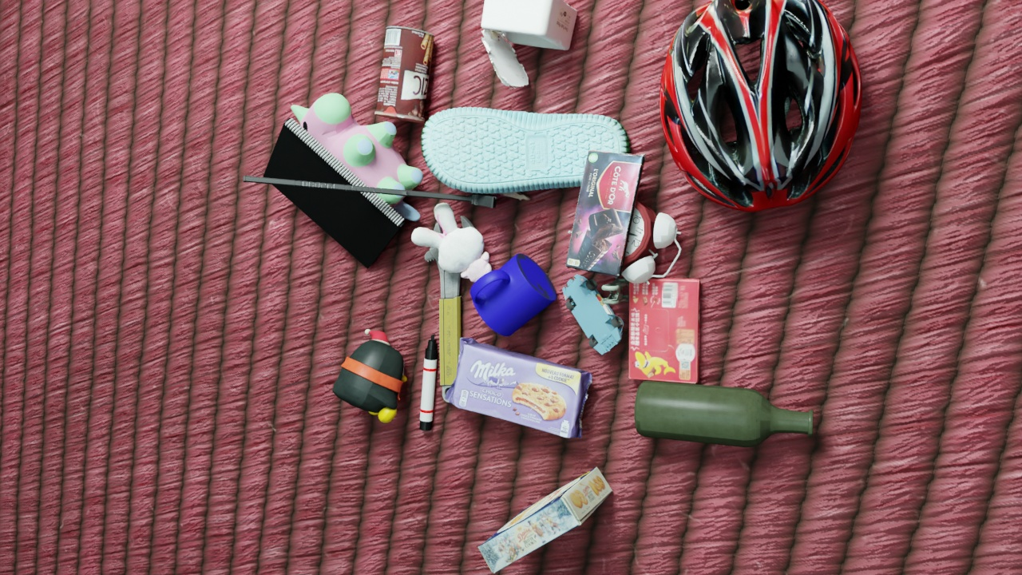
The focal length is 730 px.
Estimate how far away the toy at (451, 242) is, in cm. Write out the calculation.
Endpoints: (417, 227), (477, 280)
True span ≈ 11.1 cm
Span in pixels = sqrt((477 - 417)^2 + (280 - 227)^2) = 80 px
Distance from the camera = focal length * true span / span in pixels = 730 * 11.1 / 80 = 101.3 cm
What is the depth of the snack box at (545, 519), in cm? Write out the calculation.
Endpoints: (482, 556), (608, 483)
True span ≈ 19.3 cm
Span in pixels = sqrt((608 - 482)^2 + (556 - 483)^2) = 146 px
Distance from the camera = focal length * true span / span in pixels = 730 * 19.3 / 146 = 96.5 cm
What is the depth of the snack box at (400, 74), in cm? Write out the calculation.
Endpoints: (411, 27), (399, 119)
True span ≈ 13.0 cm
Span in pixels = sqrt((411 - 399)^2 + (119 - 27)^2) = 93 px
Distance from the camera = focal length * true span / span in pixels = 730 * 13.0 / 93 = 102.0 cm
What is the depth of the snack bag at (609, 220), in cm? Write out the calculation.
Endpoints: (615, 153), (591, 271)
True span ≈ 15.0 cm
Span in pixels = sqrt((615 - 591)^2 + (271 - 153)^2) = 120 px
Distance from the camera = focal length * true span / span in pixels = 730 * 15.0 / 120 = 91.2 cm
